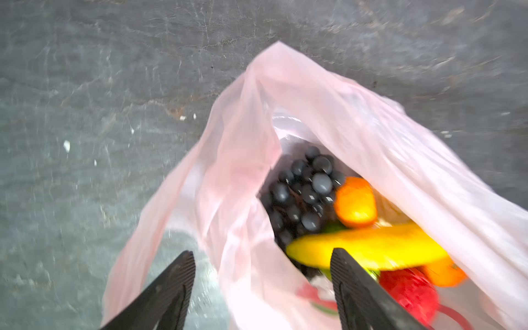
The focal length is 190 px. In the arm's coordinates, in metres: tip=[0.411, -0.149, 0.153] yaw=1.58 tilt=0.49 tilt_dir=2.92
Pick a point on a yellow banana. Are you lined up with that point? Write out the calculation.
Yellow banana: pixel (365, 252)
Spot straight below the gripper: (247, 201)
Gap right in the image ≈ 0.106 m
Gap up in the image ≈ -0.031 m
Image right, in the arm's axes = (cos(yaw), sin(yaw)) = (cos(1.58), sin(1.58)) = (-0.009, 1.000)
Image up, in the arm's axes = (-sin(yaw), cos(yaw)) = (-1.000, -0.009)
Move = gap right · image right + gap up · image up = 0.106 · (-0.009, 1.000) + (-0.031) · (-1.000, -0.009) = (0.030, 0.106) m
Goal = tip + move = (0.411, -0.149) + (0.030, 0.106) = (0.441, -0.043) m
Length of the move = √(0.030² + 0.106²) = 0.110 m
Lined up (within 0.02 m)? 0.110 ≥ 0.02, so no
